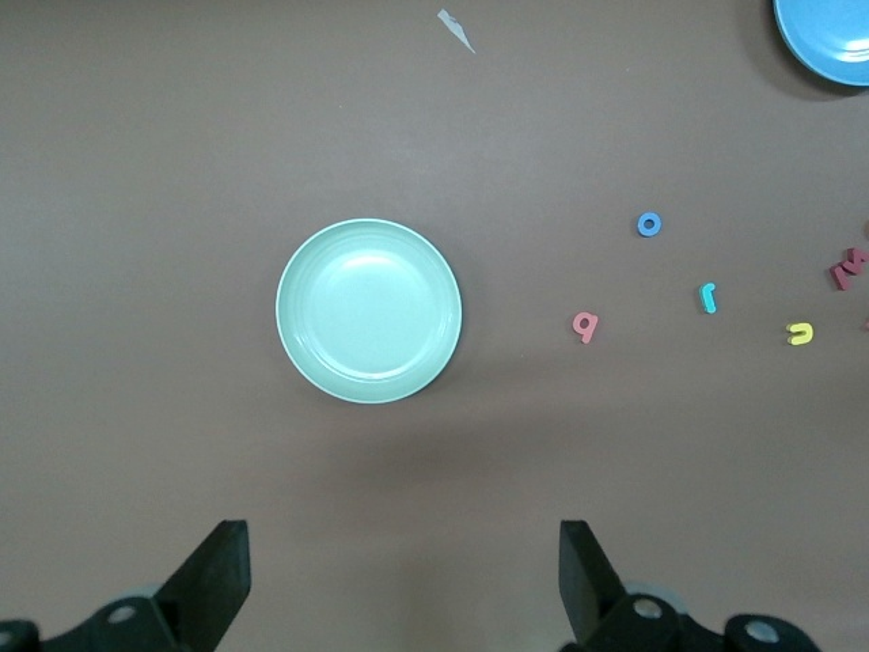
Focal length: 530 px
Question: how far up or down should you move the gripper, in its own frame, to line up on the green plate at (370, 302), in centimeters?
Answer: up: 5.8

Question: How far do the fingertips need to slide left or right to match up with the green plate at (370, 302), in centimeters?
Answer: left: 6.6

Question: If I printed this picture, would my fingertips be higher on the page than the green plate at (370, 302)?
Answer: no

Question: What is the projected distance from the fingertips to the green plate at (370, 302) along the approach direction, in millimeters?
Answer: 420

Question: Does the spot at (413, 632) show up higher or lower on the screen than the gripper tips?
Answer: lower

